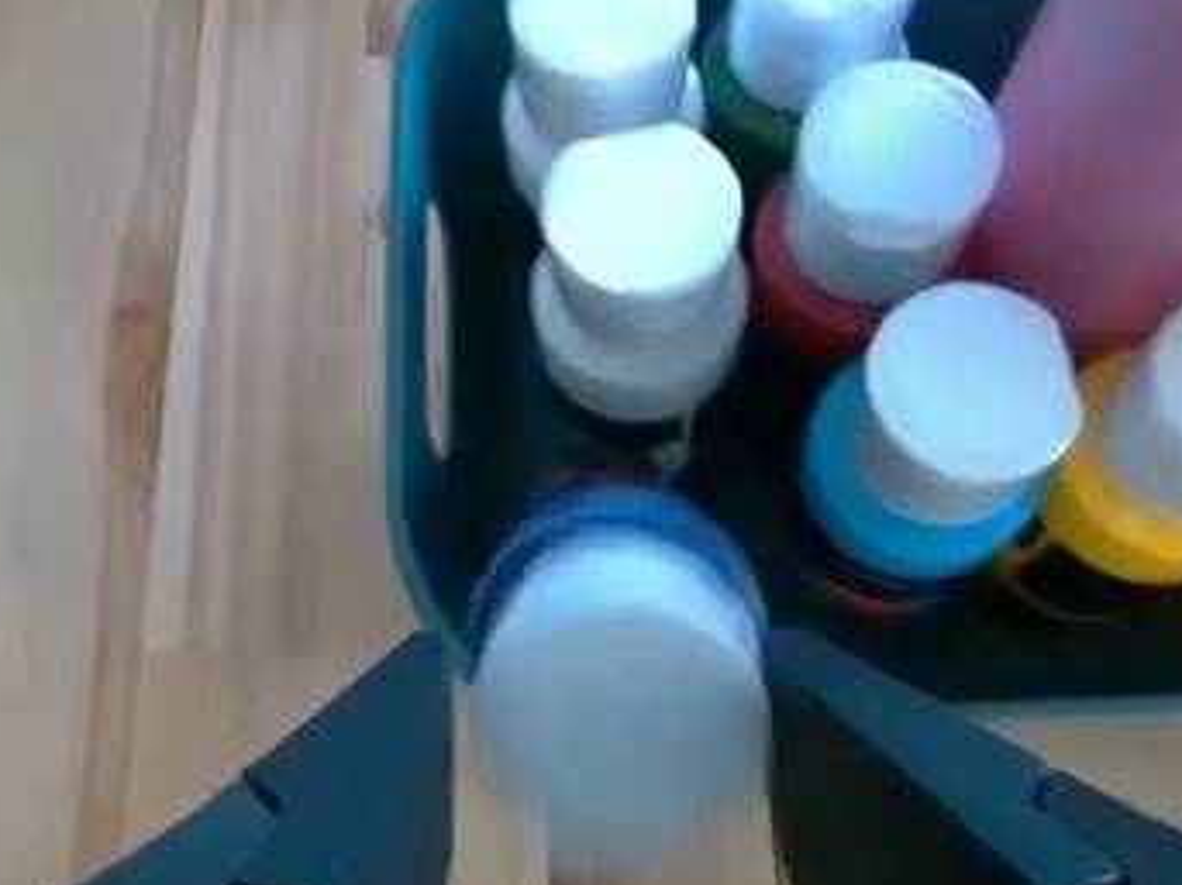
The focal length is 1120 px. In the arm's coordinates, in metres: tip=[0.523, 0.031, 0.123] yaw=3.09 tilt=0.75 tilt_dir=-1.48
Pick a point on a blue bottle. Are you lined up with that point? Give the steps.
Blue bottle: pixel (608, 649)
Spot straight below the gripper: (625, 669)
Gap right in the image ≈ -0.001 m
Gap up in the image ≈ -0.001 m
Image right, in the arm's axes = (cos(yaw), sin(yaw)) = (cos(3.09), sin(3.09)) = (-0.999, 0.052)
Image up, in the arm's axes = (-sin(yaw), cos(yaw)) = (-0.052, -0.999)
Move = gap right × image right + gap up × image up = -0.001 × (-0.999, 0.052) + (-0.001) × (-0.052, -0.999) = (0.001, 0.001) m
Target = tip + move = (0.523, 0.031) + (0.001, 0.001) = (0.524, 0.032) m
Length of the move = √(0.001² + 0.001²) = 0.001 m
Lined up (within 0.02 m)? 0.001 < 0.02, so yes
